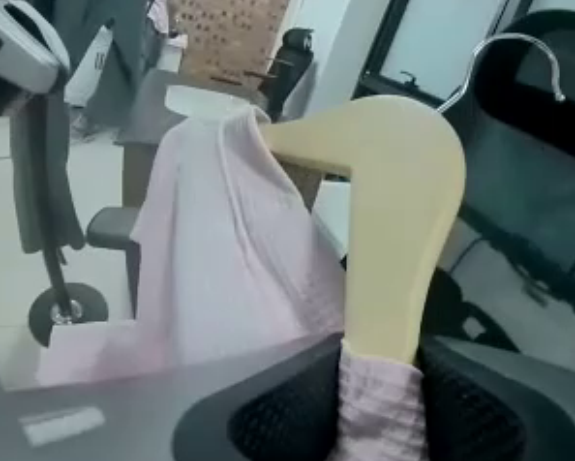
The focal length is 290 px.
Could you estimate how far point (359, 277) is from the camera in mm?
103

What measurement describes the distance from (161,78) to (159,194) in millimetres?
1062

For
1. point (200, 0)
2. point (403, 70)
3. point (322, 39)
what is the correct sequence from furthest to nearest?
point (200, 0)
point (322, 39)
point (403, 70)

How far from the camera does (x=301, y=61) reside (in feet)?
5.91

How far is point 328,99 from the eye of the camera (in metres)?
1.92

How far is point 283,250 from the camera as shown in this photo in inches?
5.28

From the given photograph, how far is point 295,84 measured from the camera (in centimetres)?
187.3

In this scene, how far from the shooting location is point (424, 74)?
1386 mm

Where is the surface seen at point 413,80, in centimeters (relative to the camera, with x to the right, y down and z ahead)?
(69.3, -88.8, 145.0)

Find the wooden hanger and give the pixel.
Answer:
[393,198]

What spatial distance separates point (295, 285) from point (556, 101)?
32.8 centimetres

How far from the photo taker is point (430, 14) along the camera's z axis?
4.281 feet

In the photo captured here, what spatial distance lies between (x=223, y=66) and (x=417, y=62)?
6.764 ft

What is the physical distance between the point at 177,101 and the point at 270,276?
2.821 ft

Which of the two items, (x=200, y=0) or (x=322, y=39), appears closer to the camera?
(x=322, y=39)

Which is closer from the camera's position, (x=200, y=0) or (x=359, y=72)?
(x=359, y=72)

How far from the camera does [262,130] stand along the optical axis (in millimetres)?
161

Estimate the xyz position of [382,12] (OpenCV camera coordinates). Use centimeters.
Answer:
(54.1, -146.3, 156.3)
